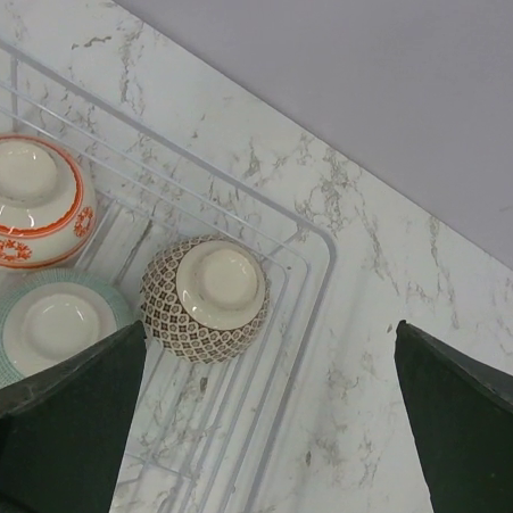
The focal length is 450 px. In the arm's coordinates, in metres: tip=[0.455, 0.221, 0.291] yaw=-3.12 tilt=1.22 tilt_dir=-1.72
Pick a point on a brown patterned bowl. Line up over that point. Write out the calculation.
Brown patterned bowl: at (204, 304)
Where the gripper would land: (137, 388)
Error right in the image ≈ 0.030 m
Error up in the image ≈ 0.057 m
Image right, in the arm's axes = (cos(yaw), sin(yaw)) = (cos(-3.12), sin(-3.12)) = (-1.000, -0.022)
Image up, in the arm's axes = (-sin(yaw), cos(yaw)) = (0.022, -1.000)
Move = error right * image right + error up * image up = 0.030 * (-1.000, -0.022) + 0.057 * (0.022, -1.000) = (-0.029, -0.058) m
Target = tip + move = (0.455, 0.221) + (-0.029, -0.058) = (0.426, 0.163) m
Length of the move = sqrt((-0.029)^2 + (-0.058)^2) = 0.065 m
Lined up to begin with (within 0.02 m)? 0.065 >= 0.02, so no
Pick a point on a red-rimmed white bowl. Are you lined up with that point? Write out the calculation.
Red-rimmed white bowl: at (17, 201)
Where the gripper would land: (137, 388)
Error right in the image ≈ -0.105 m
Error up in the image ≈ 0.116 m
Image right, in the arm's axes = (cos(yaw), sin(yaw)) = (cos(-3.12), sin(-3.12)) = (-1.000, -0.022)
Image up, in the arm's axes = (-sin(yaw), cos(yaw)) = (0.022, -1.000)
Move = error right * image right + error up * image up = -0.105 * (-1.000, -0.022) + 0.116 * (0.022, -1.000) = (0.108, -0.114) m
Target = tip + move = (0.455, 0.221) + (0.108, -0.114) = (0.563, 0.107) m
Length of the move = sqrt(0.108^2 + (-0.114)^2) = 0.157 m
Lined up (within 0.02 m)? 0.157 >= 0.02, so no
